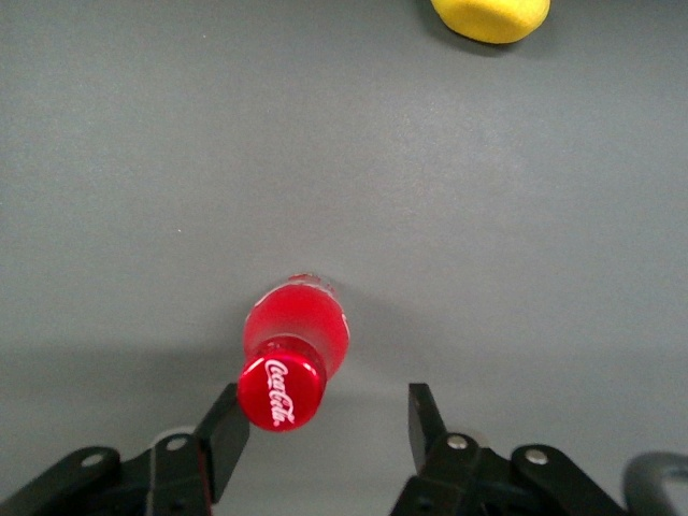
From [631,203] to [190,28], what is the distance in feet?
1.18

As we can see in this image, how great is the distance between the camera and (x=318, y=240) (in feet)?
1.01

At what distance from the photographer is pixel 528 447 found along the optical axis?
0.10 metres

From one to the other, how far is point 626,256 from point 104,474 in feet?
1.18

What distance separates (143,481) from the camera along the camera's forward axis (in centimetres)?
9.2

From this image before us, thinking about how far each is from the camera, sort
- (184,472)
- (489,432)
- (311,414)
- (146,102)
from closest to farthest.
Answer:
(184,472), (311,414), (146,102), (489,432)

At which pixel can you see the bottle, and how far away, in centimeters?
[298, 328], 15.5 centimeters

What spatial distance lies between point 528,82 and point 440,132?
0.08 metres

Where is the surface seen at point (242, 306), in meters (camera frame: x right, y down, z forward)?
(-0.078, 0.036, 0.304)

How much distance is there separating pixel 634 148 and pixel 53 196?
43.9 centimetres

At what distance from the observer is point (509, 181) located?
0.32m

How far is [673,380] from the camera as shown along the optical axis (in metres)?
0.33

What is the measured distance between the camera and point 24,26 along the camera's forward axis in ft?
0.95

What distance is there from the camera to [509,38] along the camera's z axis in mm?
293

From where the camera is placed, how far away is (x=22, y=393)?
296 millimetres

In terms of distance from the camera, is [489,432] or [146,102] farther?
[489,432]

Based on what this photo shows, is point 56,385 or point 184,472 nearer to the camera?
point 184,472

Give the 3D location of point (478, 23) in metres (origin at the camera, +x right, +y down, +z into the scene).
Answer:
(0.090, -0.164, 0.286)
